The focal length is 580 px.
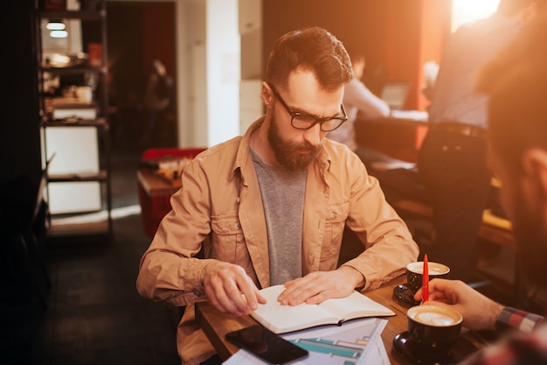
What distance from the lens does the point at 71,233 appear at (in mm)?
5137

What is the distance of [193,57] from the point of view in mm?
9188

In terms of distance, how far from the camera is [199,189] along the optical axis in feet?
5.55

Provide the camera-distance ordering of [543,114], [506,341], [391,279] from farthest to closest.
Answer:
[391,279]
[543,114]
[506,341]

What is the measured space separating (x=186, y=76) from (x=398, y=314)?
29.6 ft

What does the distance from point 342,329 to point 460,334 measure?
25 centimetres

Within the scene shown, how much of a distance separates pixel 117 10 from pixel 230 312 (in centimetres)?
1530

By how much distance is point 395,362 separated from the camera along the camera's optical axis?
110 cm

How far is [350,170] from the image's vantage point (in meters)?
1.82

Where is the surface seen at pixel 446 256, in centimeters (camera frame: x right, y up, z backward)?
(93, -39, -307)

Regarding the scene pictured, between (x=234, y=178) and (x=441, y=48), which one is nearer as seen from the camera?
(x=234, y=178)

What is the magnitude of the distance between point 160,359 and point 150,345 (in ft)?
0.61

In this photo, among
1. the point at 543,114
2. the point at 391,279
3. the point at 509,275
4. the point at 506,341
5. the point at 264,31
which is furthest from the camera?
the point at 264,31

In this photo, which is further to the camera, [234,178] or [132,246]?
[132,246]

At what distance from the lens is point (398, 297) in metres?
1.44

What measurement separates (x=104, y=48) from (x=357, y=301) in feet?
14.1

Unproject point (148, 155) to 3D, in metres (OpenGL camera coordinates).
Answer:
(-0.78, 0.17, -3.62)

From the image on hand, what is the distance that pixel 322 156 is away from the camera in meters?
1.80

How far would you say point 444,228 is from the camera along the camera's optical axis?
10.0 feet

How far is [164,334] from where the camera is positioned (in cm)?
327

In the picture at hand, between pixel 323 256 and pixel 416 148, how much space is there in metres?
3.52

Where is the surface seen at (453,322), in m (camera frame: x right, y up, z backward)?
(0.35, -0.27, -1.11)
